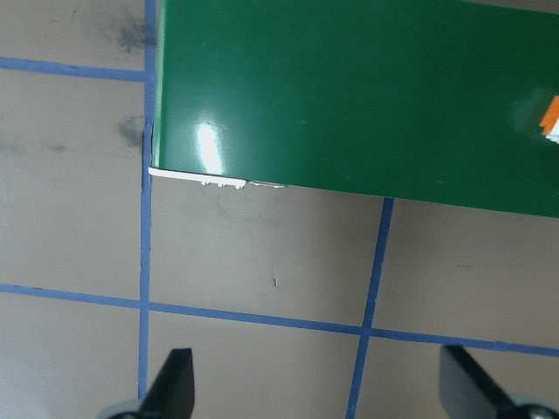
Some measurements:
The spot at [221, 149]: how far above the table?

about 0.0cm

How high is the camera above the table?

about 31.9cm

